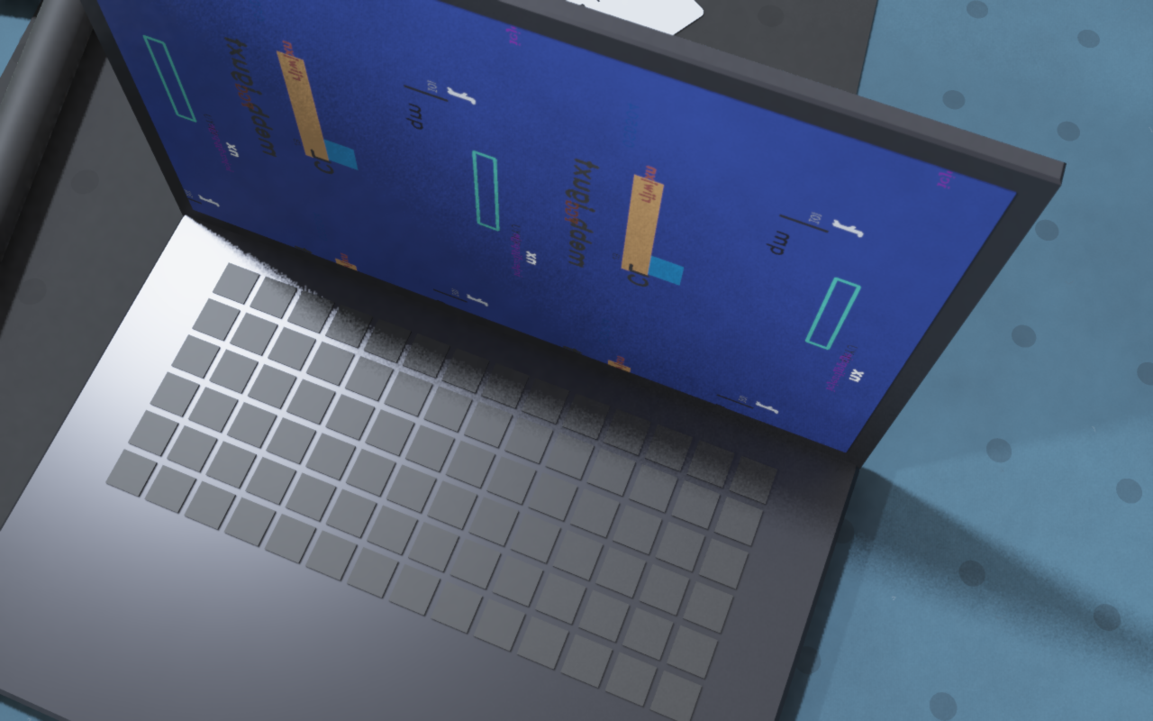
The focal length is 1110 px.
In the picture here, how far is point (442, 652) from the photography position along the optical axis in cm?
44.8

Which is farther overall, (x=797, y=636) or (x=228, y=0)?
(x=797, y=636)

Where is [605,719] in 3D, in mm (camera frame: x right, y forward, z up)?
(12, 438, -141)

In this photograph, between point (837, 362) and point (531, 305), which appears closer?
point (837, 362)

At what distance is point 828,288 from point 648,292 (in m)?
0.073

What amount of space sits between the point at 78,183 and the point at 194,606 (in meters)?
0.220

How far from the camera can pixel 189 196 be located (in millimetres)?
498

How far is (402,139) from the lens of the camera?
1.297 feet

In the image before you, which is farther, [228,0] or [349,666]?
[349,666]

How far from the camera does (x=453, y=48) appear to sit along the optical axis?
1.124 feet

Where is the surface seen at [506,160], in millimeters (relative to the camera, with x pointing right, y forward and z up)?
(-24, 382, 69)

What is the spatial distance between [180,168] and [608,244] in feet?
0.663

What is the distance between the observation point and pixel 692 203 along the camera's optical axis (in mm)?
362

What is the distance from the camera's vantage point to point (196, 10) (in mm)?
377

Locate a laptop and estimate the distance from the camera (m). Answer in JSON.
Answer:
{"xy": [485, 369], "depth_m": 0.489}

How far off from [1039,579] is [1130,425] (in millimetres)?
84

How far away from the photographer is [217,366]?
490 millimetres

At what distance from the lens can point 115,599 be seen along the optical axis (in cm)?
45.6
